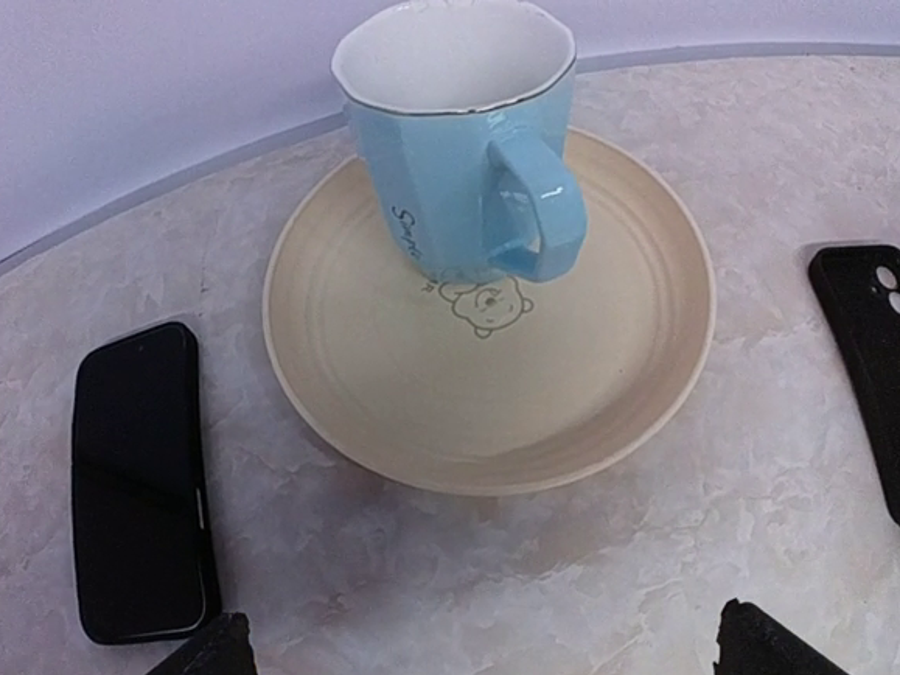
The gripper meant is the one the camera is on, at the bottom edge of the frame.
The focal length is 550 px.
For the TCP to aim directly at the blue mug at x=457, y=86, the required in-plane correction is 0.3 inches left and 4.0 inches up.
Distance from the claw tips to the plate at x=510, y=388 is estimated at 5.7 inches.
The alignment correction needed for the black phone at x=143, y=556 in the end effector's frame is 5.7 inches left and 2.7 inches down.
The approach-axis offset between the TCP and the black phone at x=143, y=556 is 3.2 inches.
